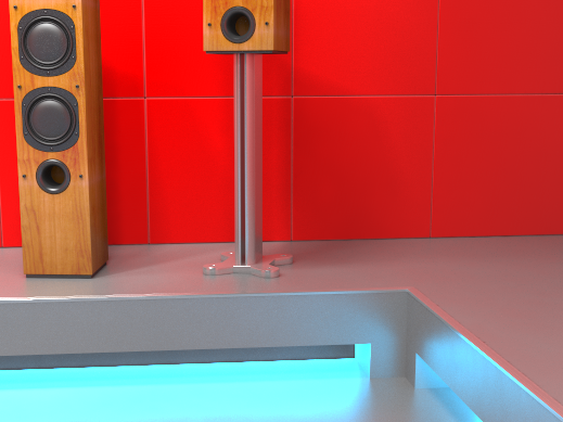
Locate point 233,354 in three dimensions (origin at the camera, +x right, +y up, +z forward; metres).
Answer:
(-0.14, -0.42, 2.81)

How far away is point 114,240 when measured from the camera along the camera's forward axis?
3298 mm

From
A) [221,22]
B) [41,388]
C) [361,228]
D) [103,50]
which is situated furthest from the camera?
[361,228]

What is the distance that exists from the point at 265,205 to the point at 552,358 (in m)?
1.51

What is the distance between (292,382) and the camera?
262 centimetres

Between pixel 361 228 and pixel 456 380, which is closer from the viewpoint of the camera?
pixel 456 380

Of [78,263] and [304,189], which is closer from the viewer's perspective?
[78,263]

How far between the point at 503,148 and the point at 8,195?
1.73m

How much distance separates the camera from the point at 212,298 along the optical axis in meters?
2.57

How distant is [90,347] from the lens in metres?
2.54

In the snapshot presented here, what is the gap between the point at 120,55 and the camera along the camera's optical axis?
321cm

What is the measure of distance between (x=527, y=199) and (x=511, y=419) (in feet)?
5.60

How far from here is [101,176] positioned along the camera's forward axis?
2.89 meters

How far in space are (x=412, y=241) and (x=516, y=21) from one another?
83cm

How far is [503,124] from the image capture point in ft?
11.3

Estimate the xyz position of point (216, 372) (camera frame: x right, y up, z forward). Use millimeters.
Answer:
(-185, -459, 2703)

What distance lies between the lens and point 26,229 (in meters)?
2.75

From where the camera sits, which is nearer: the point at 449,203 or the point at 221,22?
the point at 221,22

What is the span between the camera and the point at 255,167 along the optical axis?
284 cm

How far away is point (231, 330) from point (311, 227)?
0.88 meters

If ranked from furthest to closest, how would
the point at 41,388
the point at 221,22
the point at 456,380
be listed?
the point at 221,22 → the point at 41,388 → the point at 456,380

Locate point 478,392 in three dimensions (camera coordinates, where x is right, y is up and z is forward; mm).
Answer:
(426, -392, 2081)

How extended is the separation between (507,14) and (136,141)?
1.34m
